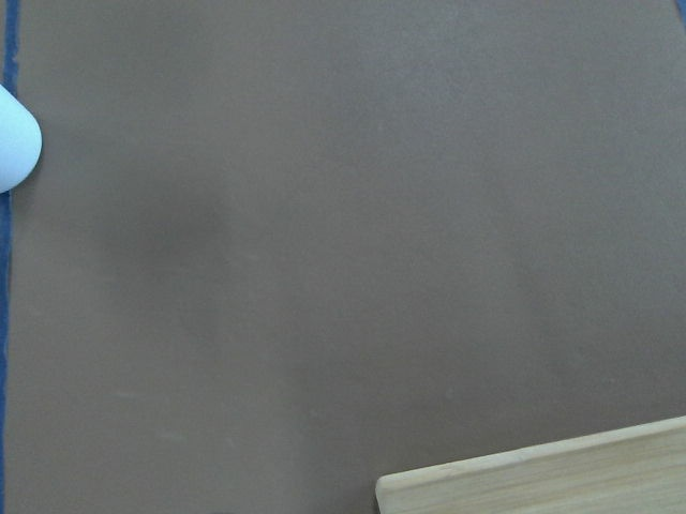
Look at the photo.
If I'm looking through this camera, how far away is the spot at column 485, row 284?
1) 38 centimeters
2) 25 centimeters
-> 2
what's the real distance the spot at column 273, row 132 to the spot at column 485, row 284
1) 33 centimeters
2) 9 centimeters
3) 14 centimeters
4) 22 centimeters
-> 3
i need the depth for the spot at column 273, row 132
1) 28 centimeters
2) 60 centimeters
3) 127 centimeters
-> 1
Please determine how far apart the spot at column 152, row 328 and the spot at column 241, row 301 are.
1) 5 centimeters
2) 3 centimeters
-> 1
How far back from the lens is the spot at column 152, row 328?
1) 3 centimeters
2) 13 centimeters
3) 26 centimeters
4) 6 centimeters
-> 3
